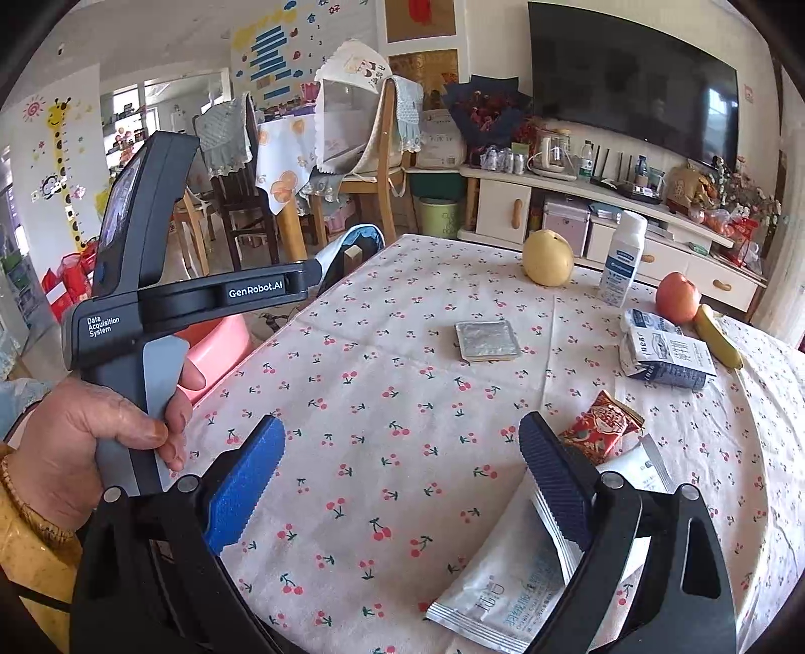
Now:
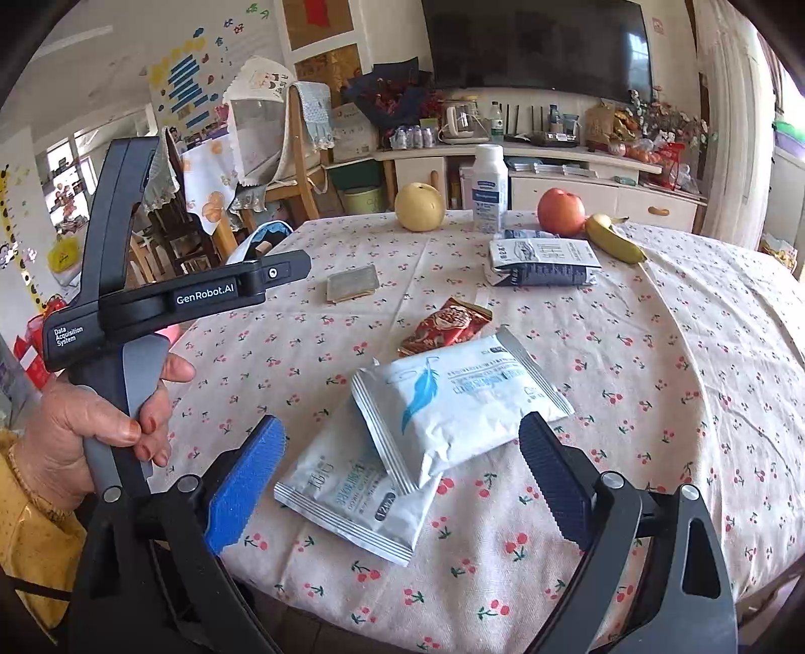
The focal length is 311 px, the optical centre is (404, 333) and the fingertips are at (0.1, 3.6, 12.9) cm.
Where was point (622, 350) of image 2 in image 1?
[722, 465]
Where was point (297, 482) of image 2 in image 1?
[461, 603]
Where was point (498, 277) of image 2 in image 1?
[634, 369]
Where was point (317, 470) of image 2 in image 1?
[487, 591]
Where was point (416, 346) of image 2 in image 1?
[575, 447]
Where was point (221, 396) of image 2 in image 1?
[324, 460]
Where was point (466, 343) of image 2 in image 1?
[627, 455]
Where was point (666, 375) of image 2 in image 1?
[746, 491]
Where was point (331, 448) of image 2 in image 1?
[500, 566]
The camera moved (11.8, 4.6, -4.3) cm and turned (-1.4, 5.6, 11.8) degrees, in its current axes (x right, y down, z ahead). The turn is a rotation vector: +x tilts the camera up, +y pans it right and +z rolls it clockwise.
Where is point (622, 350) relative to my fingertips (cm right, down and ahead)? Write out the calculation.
In image 1: (722, 465)
Lens distortion: too large to triangulate
Depth ≈ 23.4 cm
Right of the camera ≈ 20.0 cm
Down from the camera ≈ 1.6 cm
From the fingertips = (right, down, depth) - fingertips = (20.0, 1.6, 23.4) - (0.1, 3.6, 12.9) = (19.9, -2.0, 10.5) cm
Would the fingertips close on that exact spot? no
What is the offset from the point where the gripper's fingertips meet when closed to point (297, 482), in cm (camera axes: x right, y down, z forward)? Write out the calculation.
In image 1: (461, 603)
Lens distortion: too large to triangulate
Depth ≈ 17.3 cm
Right of the camera ≈ -6.8 cm
Down from the camera ≈ 9.5 cm
From the fingertips = (right, down, depth) - fingertips = (-6.8, 9.5, 17.3) - (0.1, 3.6, 12.9) = (-6.9, 5.9, 4.4) cm
Would the fingertips close on that exact spot? no
